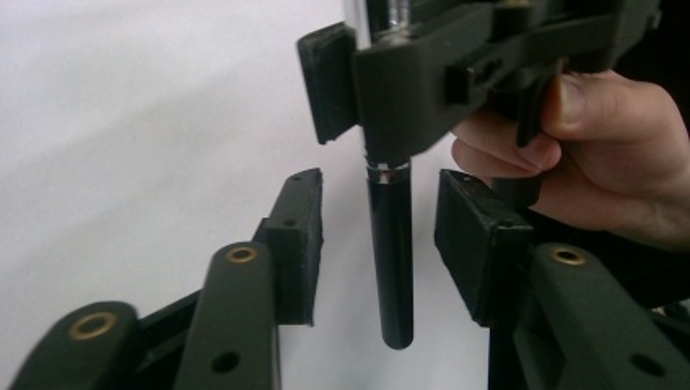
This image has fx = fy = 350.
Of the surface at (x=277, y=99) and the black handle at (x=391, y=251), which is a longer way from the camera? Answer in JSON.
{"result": "surface at (x=277, y=99)"}
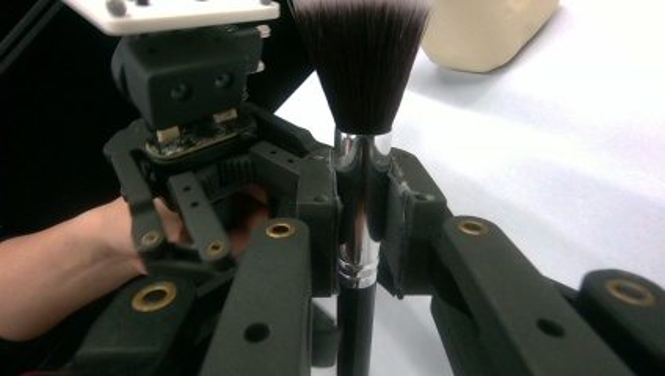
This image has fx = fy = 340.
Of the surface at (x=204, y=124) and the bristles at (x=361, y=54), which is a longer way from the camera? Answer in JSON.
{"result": "surface at (x=204, y=124)"}
